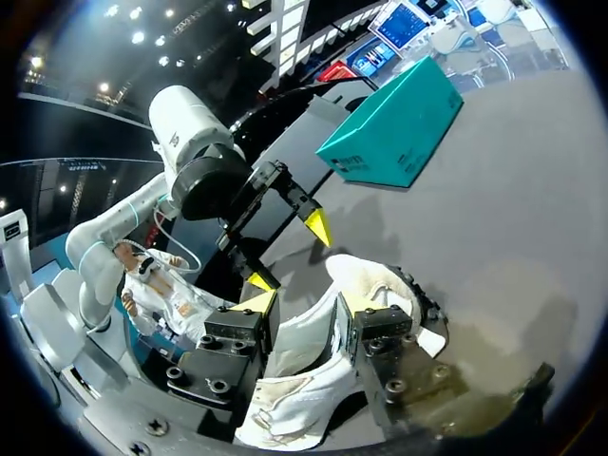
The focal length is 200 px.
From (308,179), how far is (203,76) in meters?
4.10

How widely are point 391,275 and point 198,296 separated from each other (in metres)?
1.27

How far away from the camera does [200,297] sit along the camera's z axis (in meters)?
1.07

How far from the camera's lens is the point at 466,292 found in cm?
13.4

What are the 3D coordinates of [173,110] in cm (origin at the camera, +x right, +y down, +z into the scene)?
(-20.2, -16.3, 21.9)

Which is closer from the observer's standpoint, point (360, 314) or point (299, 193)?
point (360, 314)

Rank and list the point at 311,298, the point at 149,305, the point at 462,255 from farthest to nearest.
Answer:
1. the point at 149,305
2. the point at 311,298
3. the point at 462,255

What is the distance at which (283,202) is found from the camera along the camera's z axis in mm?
2568

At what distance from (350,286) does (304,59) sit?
683.3cm

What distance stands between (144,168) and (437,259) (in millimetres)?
6271

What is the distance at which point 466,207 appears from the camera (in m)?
0.19

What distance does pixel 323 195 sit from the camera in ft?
2.61

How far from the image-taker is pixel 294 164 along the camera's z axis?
2.52 metres

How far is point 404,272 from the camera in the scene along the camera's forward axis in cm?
22.3

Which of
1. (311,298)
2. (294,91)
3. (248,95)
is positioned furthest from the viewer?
(248,95)

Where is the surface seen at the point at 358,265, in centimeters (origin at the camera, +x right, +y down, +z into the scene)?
(3.3, 3.0, 12.7)

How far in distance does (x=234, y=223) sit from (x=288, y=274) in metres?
0.33

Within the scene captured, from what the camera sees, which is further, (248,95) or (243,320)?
(248,95)

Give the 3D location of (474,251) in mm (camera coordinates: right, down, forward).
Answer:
(169, 33, 152)

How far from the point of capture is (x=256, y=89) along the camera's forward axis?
4.50 meters

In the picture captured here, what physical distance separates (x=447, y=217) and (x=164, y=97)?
0.46 meters

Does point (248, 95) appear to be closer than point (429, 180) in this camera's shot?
No

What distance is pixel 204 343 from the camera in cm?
6.2
